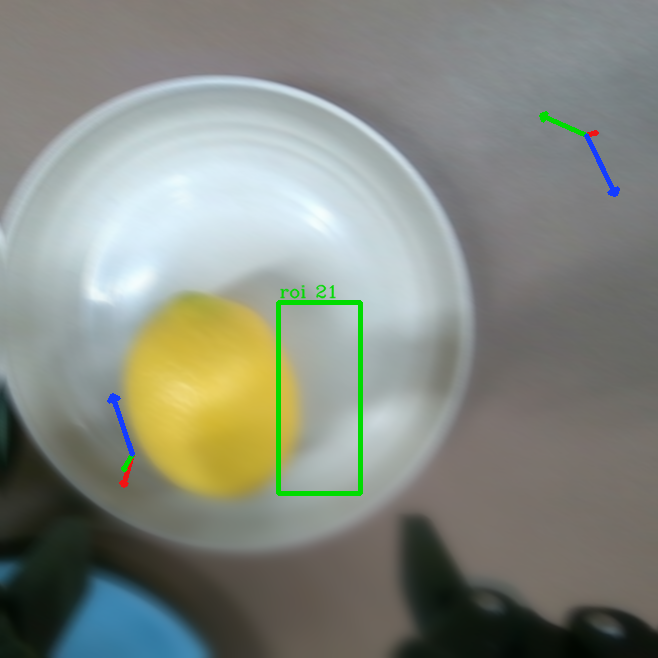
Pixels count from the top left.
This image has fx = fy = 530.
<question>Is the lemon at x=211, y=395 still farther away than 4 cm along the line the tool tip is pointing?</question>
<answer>no</answer>
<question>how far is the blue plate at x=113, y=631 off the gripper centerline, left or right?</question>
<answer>left by 7 cm</answer>
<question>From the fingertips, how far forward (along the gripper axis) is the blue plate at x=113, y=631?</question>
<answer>9 cm</answer>
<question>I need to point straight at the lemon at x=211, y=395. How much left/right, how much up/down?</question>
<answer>left by 1 cm, then up by 4 cm</answer>
